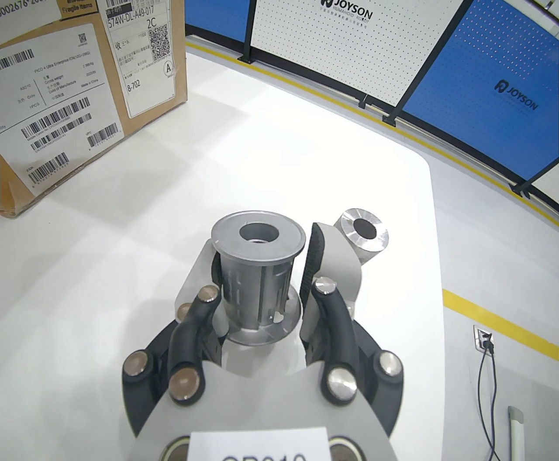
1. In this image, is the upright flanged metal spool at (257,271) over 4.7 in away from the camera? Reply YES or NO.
NO
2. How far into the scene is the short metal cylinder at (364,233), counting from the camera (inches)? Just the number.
6.0
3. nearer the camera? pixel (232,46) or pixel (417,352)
pixel (417,352)
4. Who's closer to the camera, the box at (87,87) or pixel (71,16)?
pixel (71,16)
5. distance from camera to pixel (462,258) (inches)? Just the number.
44.2
